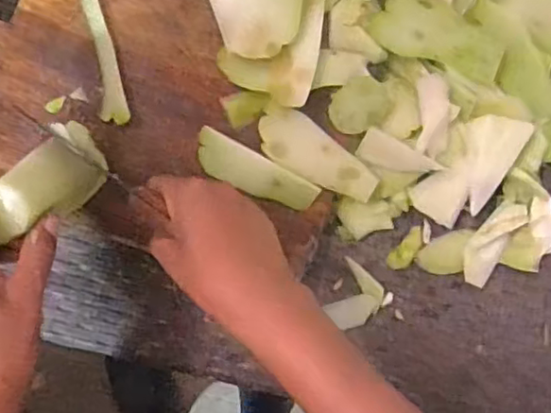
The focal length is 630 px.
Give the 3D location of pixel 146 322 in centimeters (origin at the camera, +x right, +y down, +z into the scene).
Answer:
(-10.9, 9.8, 53.6)

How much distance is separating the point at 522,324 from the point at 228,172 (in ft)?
0.970

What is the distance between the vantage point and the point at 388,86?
54.1cm

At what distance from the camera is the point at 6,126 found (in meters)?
0.510

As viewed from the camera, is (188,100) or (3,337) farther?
(188,100)

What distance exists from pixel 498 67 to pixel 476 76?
0.021 m

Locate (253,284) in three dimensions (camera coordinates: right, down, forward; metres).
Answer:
(-0.012, 0.044, 0.356)

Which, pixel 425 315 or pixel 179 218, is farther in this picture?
pixel 425 315

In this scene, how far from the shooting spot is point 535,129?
1.752 ft

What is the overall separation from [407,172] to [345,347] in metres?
0.237

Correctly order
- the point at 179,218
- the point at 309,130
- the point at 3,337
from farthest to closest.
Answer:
1. the point at 309,130
2. the point at 179,218
3. the point at 3,337

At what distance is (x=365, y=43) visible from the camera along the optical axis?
0.527 m

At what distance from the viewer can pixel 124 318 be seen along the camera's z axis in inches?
21.12

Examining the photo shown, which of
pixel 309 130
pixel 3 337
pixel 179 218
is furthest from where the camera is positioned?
pixel 309 130

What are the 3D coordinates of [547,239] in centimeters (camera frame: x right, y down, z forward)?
(24.1, 2.9, 55.6)

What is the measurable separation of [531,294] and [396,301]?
0.123 metres

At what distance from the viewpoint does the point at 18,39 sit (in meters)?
0.511

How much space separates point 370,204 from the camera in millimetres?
550

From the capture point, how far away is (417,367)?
55.5 cm

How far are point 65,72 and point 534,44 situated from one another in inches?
15.33

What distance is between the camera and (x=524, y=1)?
519mm

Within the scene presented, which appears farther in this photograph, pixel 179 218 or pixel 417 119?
pixel 417 119

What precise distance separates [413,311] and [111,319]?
0.263m
